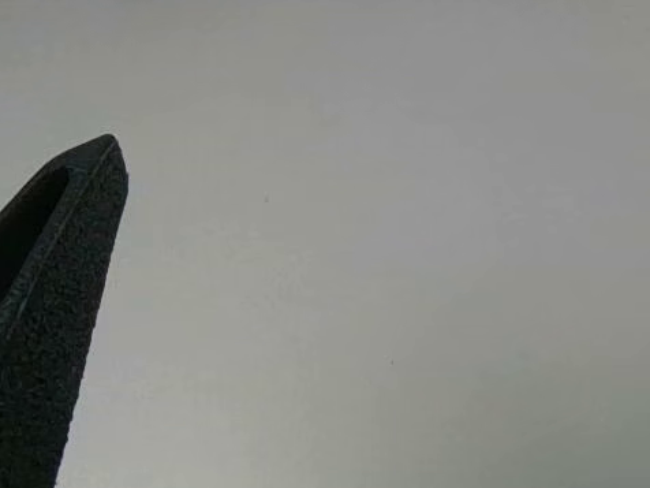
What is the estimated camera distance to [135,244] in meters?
0.382

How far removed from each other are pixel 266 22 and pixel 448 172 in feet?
0.509

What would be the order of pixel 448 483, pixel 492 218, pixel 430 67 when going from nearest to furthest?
1. pixel 448 483
2. pixel 492 218
3. pixel 430 67

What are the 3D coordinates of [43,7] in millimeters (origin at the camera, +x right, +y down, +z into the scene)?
(-161, -137, 514)

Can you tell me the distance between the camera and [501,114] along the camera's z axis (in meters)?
0.411

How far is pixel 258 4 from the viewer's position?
49.3 cm

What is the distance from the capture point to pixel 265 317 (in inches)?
13.60

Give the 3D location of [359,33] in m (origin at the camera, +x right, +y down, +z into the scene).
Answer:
(0.020, -0.113, 0.465)

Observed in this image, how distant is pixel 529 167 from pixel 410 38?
0.113 meters

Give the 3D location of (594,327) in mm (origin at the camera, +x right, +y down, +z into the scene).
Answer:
(101, 31, 323)

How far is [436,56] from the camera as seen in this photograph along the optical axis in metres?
0.446

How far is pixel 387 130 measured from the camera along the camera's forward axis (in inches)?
16.25

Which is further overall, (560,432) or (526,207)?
(526,207)

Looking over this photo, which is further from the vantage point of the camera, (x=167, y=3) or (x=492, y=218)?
(x=167, y=3)

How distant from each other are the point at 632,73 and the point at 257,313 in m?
0.223

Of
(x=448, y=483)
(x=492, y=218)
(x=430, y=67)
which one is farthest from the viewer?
(x=430, y=67)

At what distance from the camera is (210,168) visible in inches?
16.11

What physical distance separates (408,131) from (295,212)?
0.230 ft

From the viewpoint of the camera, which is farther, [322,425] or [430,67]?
[430,67]

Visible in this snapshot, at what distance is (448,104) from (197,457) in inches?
8.12

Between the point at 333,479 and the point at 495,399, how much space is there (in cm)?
6.2

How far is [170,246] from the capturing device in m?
0.378

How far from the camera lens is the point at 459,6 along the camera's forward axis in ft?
1.550
